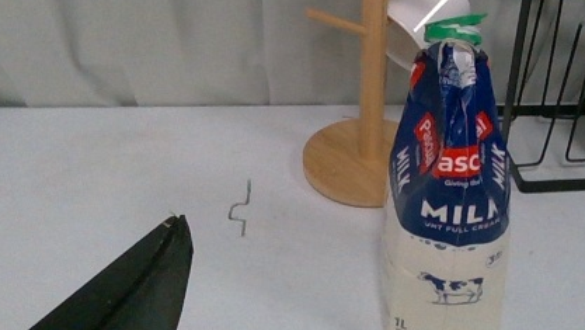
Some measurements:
The Euclidean distance from the gripper fingertips to the milk is 182 mm.
